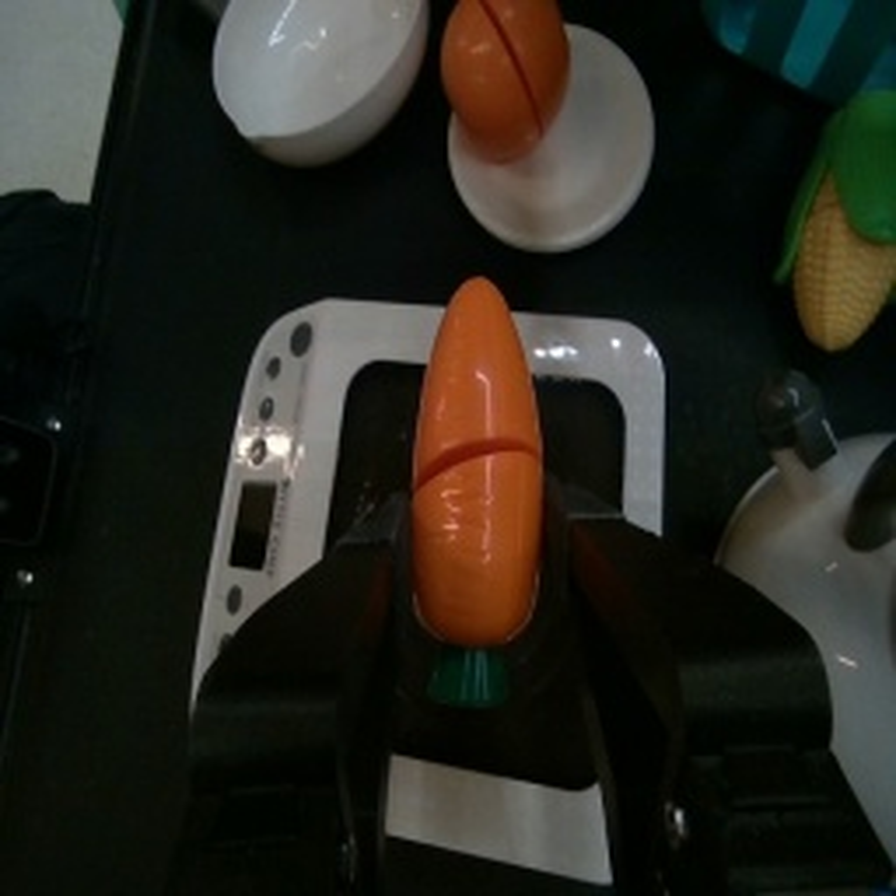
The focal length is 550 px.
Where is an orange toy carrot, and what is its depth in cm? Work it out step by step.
Pixel: (477, 453)
Edges: (414, 462), (540, 462)
Apparent size = 540 − 414 = 126 px
Real size ≈ 3.2 cm
Distance = focal length × real size ÷ apparent size = 550 × 3.2 ÷ 126 = 14.0 cm
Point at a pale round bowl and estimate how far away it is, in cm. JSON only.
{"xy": [306, 82], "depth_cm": 31.4}
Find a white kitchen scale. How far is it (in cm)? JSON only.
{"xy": [285, 456], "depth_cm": 24.1}
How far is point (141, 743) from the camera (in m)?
0.238
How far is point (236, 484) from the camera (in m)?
0.247
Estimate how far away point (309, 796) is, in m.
0.070
